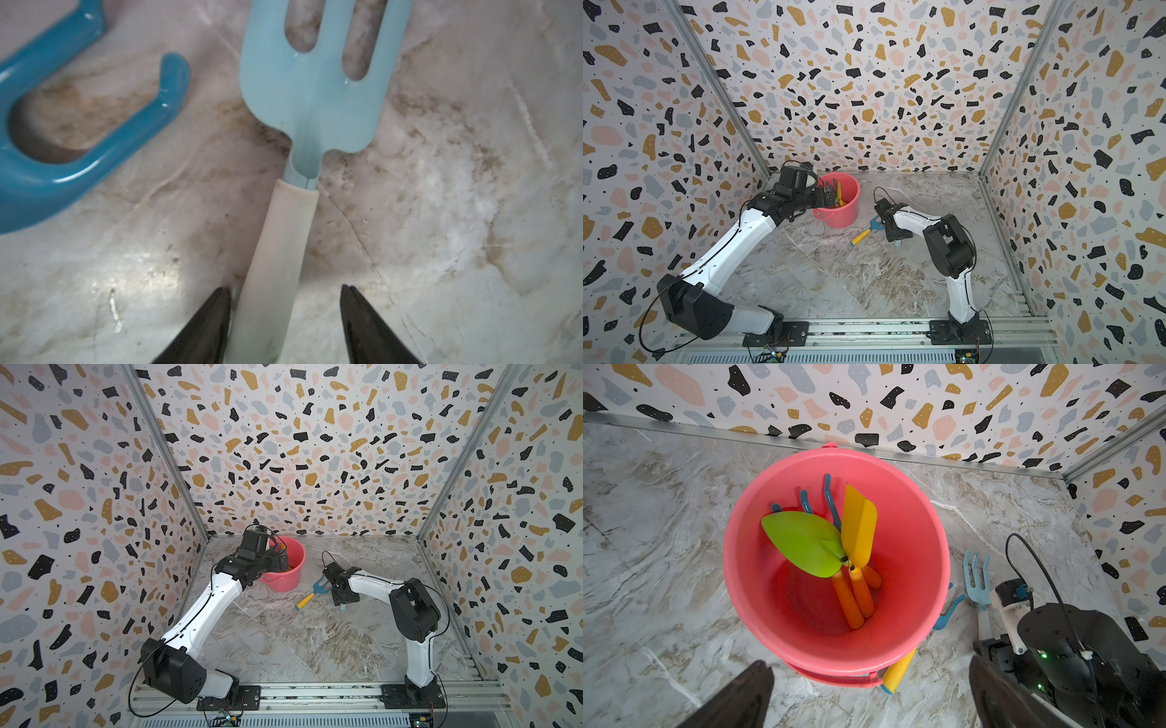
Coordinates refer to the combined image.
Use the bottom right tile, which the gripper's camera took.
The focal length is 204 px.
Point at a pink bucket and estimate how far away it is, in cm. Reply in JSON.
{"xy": [936, 540], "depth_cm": 22.2}
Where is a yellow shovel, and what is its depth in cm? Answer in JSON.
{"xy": [859, 527], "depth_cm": 22.1}
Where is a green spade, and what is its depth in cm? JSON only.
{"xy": [804, 543], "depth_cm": 22.5}
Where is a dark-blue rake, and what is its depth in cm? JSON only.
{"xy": [831, 499], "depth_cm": 25.6}
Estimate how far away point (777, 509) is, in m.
0.216
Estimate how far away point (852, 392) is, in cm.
37.1
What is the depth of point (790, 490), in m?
0.221
